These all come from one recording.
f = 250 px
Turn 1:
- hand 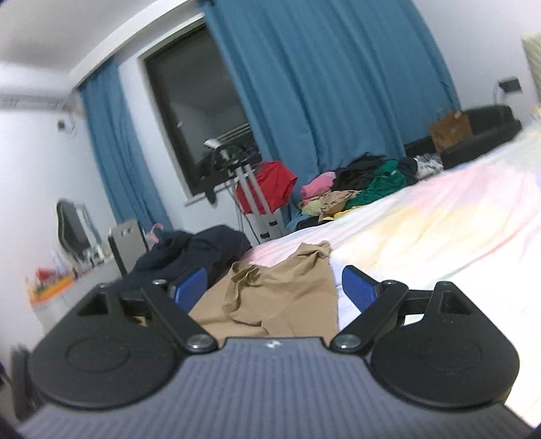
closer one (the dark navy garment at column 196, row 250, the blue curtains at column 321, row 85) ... the dark navy garment
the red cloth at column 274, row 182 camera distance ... 4.9 feet
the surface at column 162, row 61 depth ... 6.3 feet
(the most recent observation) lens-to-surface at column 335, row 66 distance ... 5.3 feet
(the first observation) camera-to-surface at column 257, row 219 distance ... 4.7 feet
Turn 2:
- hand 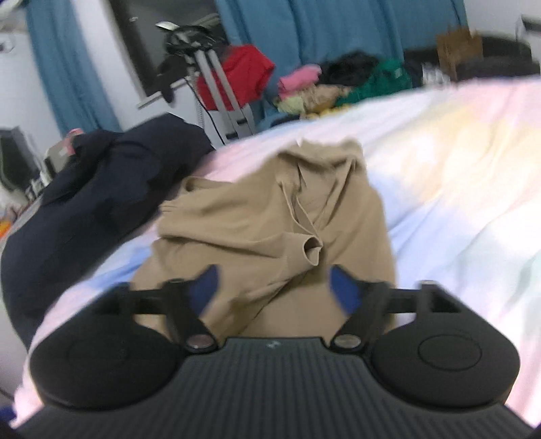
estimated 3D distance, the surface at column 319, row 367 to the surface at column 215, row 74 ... 4.0 feet
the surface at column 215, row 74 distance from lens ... 3.4 feet
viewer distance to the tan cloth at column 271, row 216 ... 0.8 feet
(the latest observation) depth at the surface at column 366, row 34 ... 3.9 feet
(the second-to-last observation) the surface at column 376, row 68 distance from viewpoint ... 5.2 feet
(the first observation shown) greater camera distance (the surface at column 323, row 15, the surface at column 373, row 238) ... the surface at column 323, row 15
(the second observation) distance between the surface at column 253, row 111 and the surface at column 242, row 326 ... 4.3 feet
